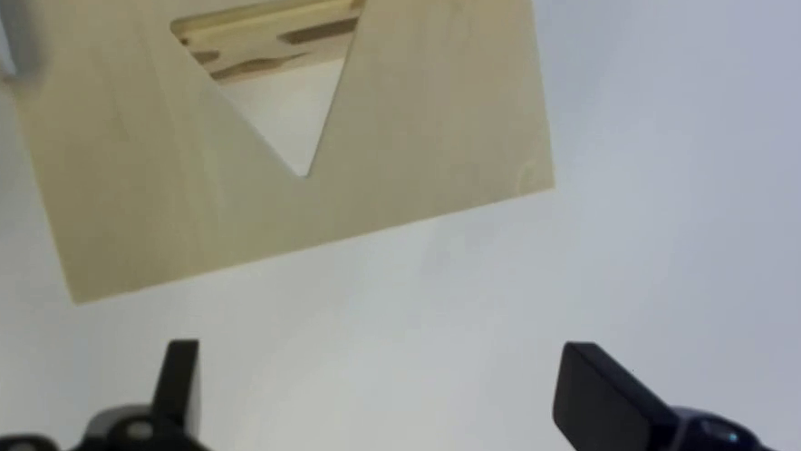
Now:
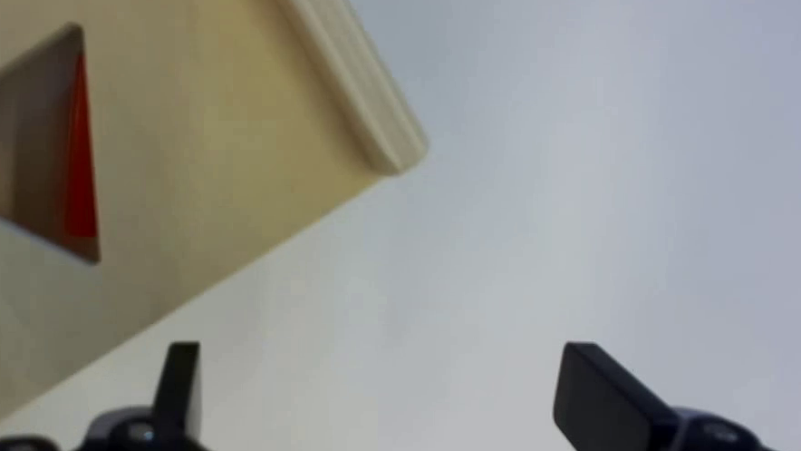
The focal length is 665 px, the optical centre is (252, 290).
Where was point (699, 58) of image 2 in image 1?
[733, 23]
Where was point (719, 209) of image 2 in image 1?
[710, 164]
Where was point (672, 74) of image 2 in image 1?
[707, 29]
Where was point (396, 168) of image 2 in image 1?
out of view
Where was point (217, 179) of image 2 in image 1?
out of view
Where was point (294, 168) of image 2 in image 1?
out of view
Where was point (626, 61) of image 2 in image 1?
[674, 2]
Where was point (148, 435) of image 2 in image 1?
on the gripper
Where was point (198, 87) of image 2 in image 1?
out of view
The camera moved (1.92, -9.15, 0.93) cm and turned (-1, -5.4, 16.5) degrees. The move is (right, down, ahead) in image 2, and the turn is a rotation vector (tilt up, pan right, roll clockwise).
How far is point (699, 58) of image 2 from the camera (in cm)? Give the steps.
Same point in image 1: (733, 23)
Lens distortion: small
With the camera's turn undone = (733, 23) rotated by (1, 5.4, -16.5) degrees = (731, -156)
Parallax in y = -156 − 58 = -214 px
Pixels from centre = -156 − 290 = -446 px
Depth = (focal length × move down − pixels from centre × move ahead) / parallax = (665 × (-9.15) − (-446) × 0.93) / (-214) = (-6084.75 − (-414.78)) / (-214) = -5669.97 / (-214) = 26.5 cm
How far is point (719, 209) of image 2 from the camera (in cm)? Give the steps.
Same point in image 1: (710, 164)
Lens distortion: small
With the camera's turn undone = (710, 164) rotated by (1, 5.4, -16.5) degrees = (749, -1)
Parallax in y = -1 − 209 = -210 px
Pixels from centre = -1 − 290 = -291 px
Depth = (focal length × move down − pixels from centre × move ahead) / parallax = (665 × (-9.15) − (-291) × 0.93) / (-210) = (-6084.75 − (-270.63)) / (-210) = -5814.12 / (-210) = 27.7 cm
